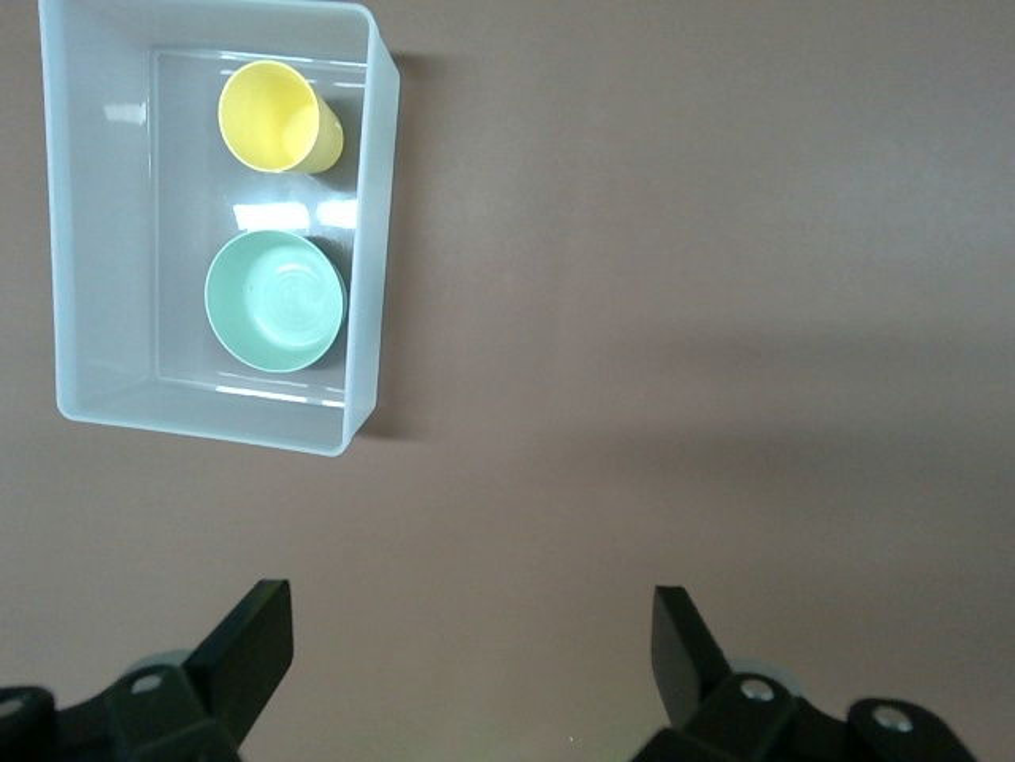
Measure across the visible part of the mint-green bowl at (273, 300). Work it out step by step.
Physical size ≈ 12.2 cm
Edge pixels: (275, 230), (275, 372)
Size in the image = 372 − 230 = 142 px
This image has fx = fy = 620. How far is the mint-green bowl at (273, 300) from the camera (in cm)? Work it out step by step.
Distance from the camera = focal length × physical size / size in the image = 620 × 12.2 / 142 = 53.3 cm
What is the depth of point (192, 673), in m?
0.114
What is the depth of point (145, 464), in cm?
60.3
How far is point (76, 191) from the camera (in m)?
0.477
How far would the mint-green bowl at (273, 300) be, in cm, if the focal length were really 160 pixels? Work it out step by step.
Distance from the camera = focal length × physical size / size in the image = 160 × 12.2 / 142 = 13.7 cm
